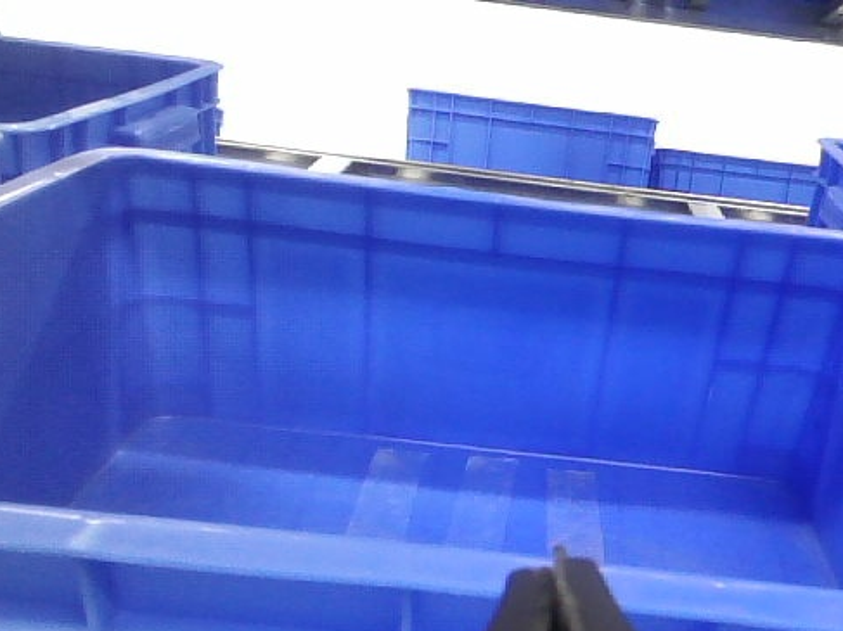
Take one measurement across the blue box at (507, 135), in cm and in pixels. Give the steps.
Actual size ≈ 41.9 cm
Edge pixels: (408, 124), (651, 153)
Apparent size = √((651 - 408)² + (153 - 124)²) = 245 px
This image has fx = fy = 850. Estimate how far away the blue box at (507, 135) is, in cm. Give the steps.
Depth = focal length × actual size / apparent size = 850 × 41.9 / 245 = 145.4 cm
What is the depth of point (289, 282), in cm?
47.9
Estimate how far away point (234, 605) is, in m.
0.19
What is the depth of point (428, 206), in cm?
45.7
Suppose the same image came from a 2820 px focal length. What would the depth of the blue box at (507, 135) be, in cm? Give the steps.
Depth = focal length × actual size / apparent size = 2820 × 41.9 / 245 = 482.3 cm
